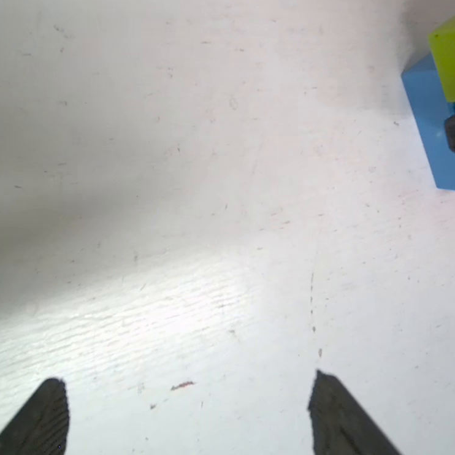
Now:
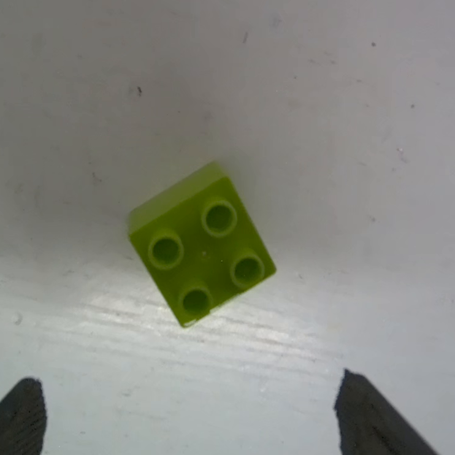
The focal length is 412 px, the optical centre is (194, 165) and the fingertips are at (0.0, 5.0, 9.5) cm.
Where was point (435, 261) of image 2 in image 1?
[145, 120]
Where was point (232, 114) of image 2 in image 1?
out of view
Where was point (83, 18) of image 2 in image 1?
out of view
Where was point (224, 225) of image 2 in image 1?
out of view
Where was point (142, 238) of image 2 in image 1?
out of view
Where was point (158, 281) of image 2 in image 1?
out of view
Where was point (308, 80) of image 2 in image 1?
out of view
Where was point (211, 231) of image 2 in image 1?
out of view
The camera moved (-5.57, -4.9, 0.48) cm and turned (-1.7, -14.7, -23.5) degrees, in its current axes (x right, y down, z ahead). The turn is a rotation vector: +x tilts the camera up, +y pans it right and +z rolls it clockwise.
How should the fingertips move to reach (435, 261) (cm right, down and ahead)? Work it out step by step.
Match in image 1: (145, 120)
Lens distortion: small
Corrected for the turn = (145, 120) rotated by (1.7, 14.7, 23.5) degrees = (273, 113)
Disparity in x = 273 - 435 = -162 px
Pixels from centre = 273 - 194 = 79 px
Depth = (focal length * move right - pixels from centre * move ahead) / disparity = (412 * (-5.57) - 79 * 0.48) / (-162) = (-2294.84 - 37.92) / (-162) = -2332.76 / (-162) = 14.4 cm
Right of the camera ≈ 8.4 cm
Down from the camera ≈ 3.1 cm
From the fingertips = (right, down, depth) - fingertips = (8.4, 3.1, 14.4) - (0.0, 5.0, 9.5) = (8.4, -1.9, 4.9) cm
Between the fingers? no
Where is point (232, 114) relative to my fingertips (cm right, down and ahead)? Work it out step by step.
Match in image 1: out of view, so can't triangulate
Depth by eye ≈ 12.7 cm
Right of the camera = (x - centre x) * depth / focal length = (232 - 194) * 12.7 / 412 = 1.2 cm
Down from the camera = (y - centre y) * depth / focal length = (114 - 165) * 12.7 / 412 = -1.6 cm
From the fingertips = (right, down, depth) - fingertips = (1.2, -1.6, 12.7) - (0.0, 5.0, 9.5) = (1.2, -6.6, 3.2) cm
Between the fingers? no
